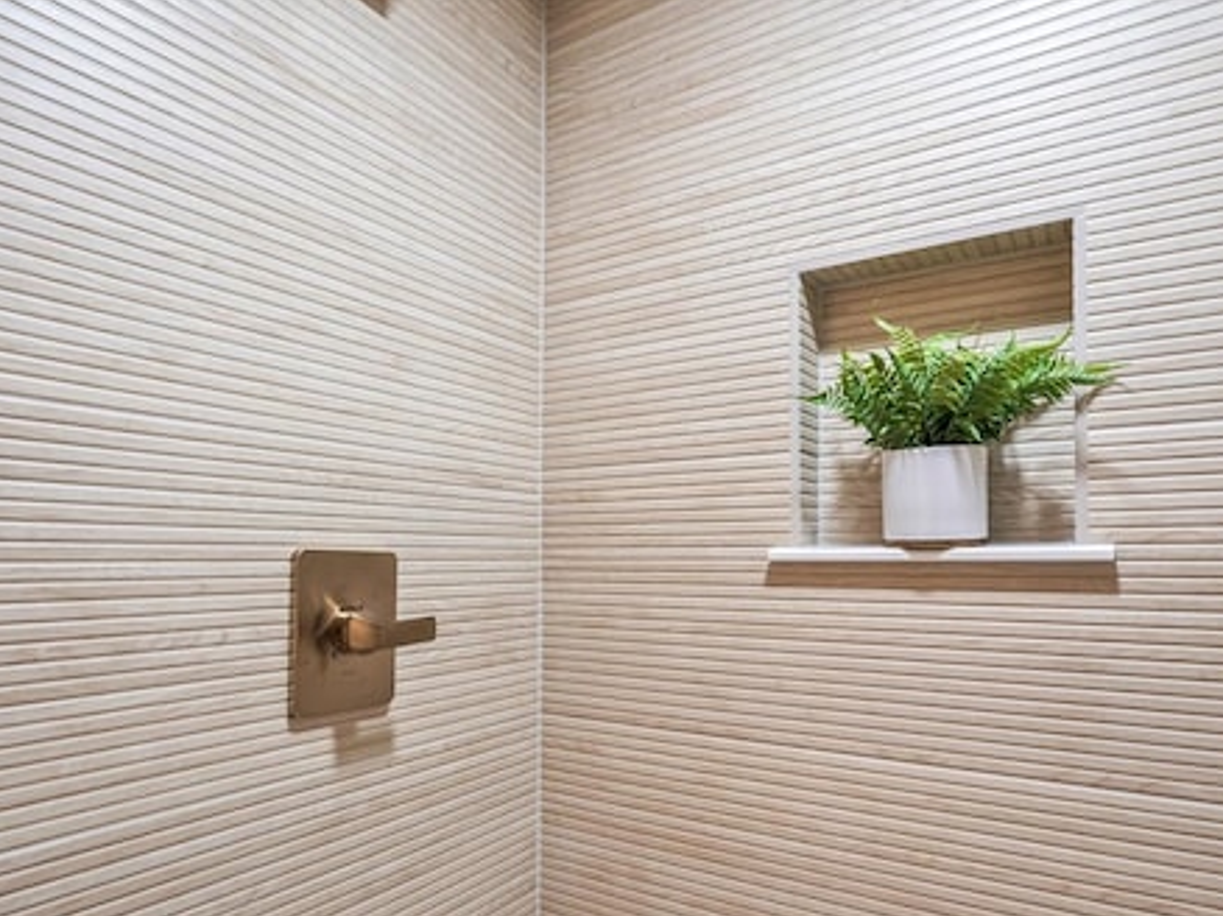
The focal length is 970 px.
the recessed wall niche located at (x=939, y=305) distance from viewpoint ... 112.1 centimeters
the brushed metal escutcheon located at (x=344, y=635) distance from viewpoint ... 102.2 centimeters
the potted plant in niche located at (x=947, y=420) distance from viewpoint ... 102.9 centimeters
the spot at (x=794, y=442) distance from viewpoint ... 114.5 centimeters
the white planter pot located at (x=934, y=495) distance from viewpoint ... 102.9 centimeters
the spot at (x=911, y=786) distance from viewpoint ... 107.2 centimeters
